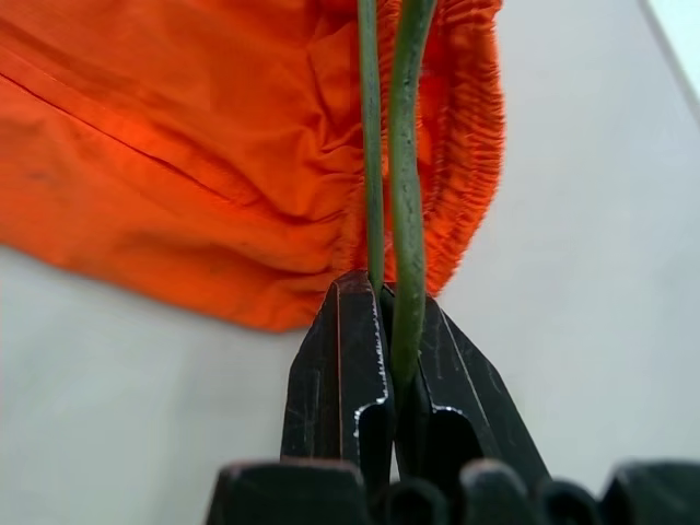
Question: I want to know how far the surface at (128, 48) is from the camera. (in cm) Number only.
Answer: 14.3

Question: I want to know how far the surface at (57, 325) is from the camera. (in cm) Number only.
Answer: 12.6

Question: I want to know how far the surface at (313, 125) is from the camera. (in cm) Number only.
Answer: 13.5

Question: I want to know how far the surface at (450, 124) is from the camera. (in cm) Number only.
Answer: 10.4

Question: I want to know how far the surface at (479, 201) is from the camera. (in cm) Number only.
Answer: 10.4

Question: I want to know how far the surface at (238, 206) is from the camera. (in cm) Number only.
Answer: 13.8

